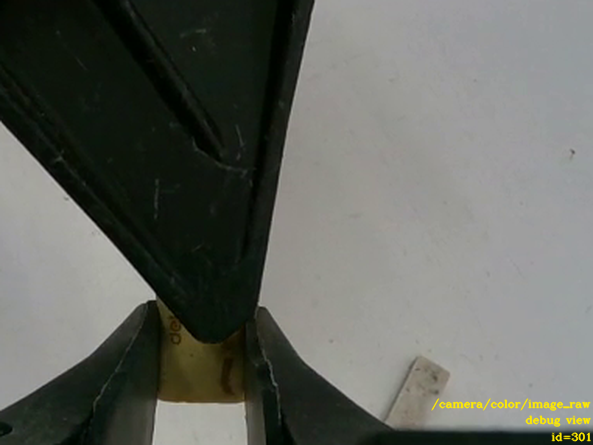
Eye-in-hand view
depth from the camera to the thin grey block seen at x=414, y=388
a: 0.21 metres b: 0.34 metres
b
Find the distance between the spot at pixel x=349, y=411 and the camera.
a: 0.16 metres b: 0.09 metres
b
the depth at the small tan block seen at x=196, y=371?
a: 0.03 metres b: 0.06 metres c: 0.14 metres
c
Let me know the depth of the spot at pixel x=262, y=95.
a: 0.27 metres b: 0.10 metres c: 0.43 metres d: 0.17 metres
b
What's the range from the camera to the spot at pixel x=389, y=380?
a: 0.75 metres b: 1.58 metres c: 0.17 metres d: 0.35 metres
d
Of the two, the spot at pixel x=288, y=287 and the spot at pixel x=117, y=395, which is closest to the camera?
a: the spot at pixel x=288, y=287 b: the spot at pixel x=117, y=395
b
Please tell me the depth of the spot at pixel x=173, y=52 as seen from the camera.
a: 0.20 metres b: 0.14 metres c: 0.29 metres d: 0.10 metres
d
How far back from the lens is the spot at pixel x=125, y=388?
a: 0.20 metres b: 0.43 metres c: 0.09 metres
c
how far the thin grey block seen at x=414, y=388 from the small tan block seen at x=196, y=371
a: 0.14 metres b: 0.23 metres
b
